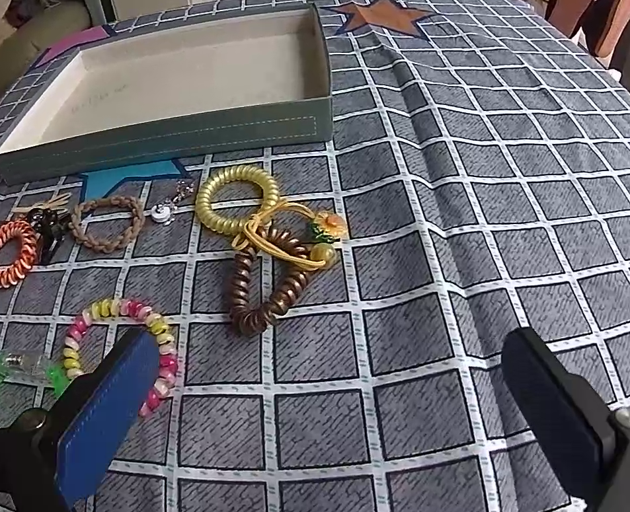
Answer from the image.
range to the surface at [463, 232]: 21.6 cm.
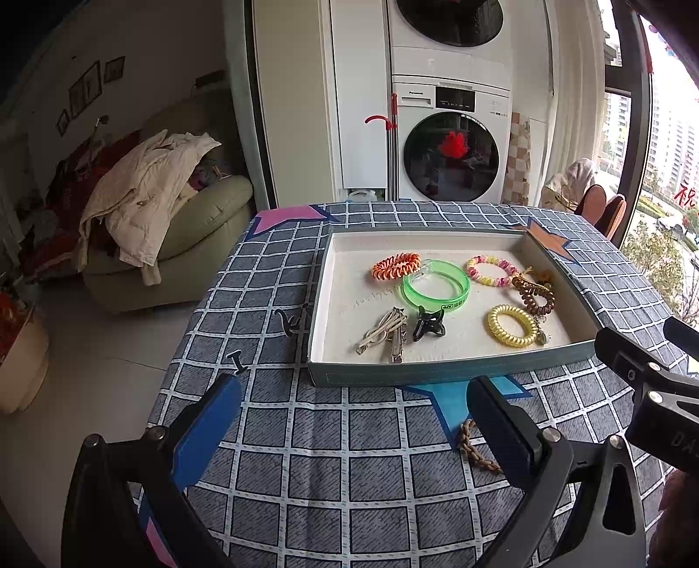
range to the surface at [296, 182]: 102.7 cm.
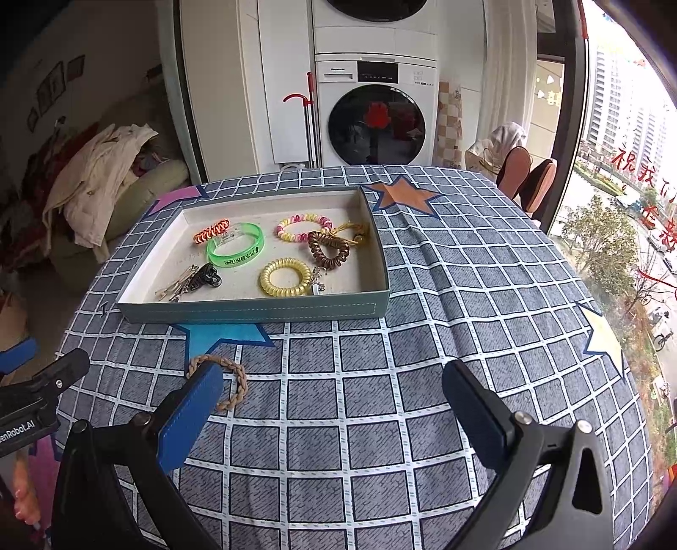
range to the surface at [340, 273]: 27.4 cm.
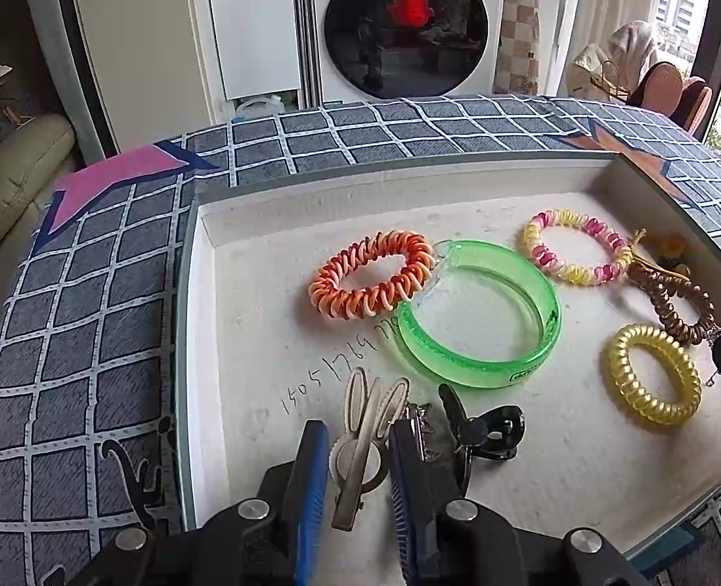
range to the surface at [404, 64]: 108.6 cm.
